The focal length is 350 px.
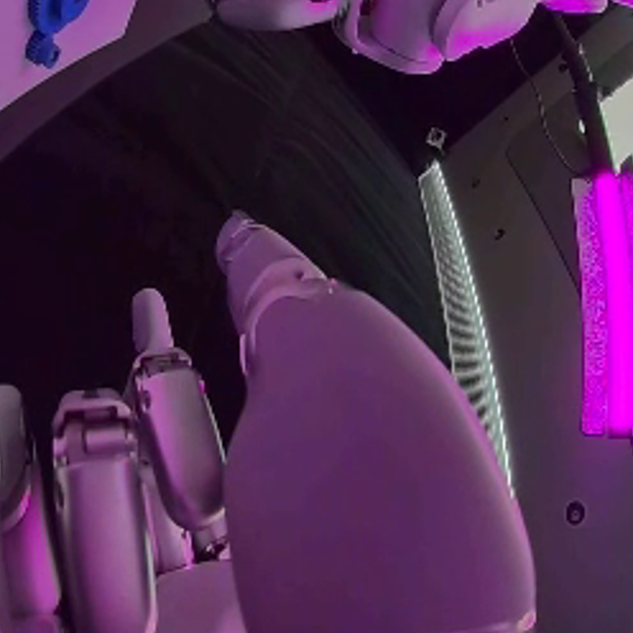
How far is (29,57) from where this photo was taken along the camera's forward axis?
0.17 metres

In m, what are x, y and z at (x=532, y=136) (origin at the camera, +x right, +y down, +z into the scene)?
(1.539, -1.017, 2.115)

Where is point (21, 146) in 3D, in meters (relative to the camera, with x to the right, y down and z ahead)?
(-0.291, -0.151, 0.252)

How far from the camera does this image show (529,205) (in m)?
1.90

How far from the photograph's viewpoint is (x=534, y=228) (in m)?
1.80

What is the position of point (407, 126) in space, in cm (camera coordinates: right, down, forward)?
(77.7, -125.6, 270.8)

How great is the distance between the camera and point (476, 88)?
256.6cm

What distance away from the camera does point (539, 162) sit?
77.33 inches

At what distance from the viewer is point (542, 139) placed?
2.02 meters

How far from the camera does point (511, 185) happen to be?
2083mm

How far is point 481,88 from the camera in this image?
2.56 meters

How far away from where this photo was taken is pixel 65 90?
290 millimetres
